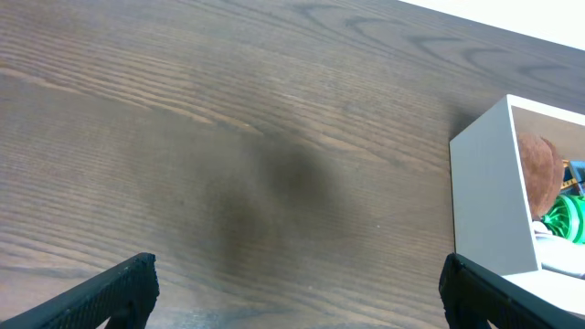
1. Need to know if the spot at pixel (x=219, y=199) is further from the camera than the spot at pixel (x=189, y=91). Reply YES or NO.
NO
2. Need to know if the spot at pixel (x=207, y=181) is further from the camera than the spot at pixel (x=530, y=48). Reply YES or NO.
NO
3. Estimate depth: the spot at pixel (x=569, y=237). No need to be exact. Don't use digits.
eleven inches
